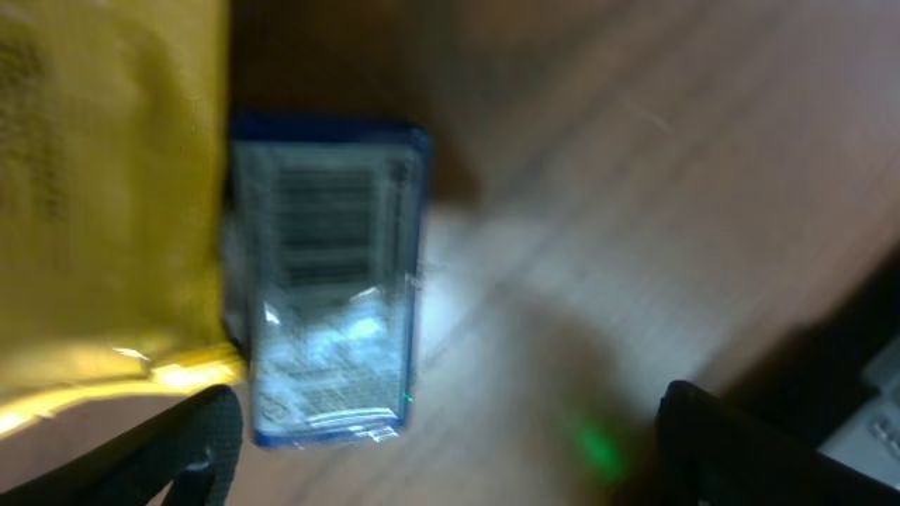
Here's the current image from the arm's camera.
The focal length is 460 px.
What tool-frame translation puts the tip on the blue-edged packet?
2.5 centimetres to the left, 2.5 centimetres up and 1.3 centimetres forward.
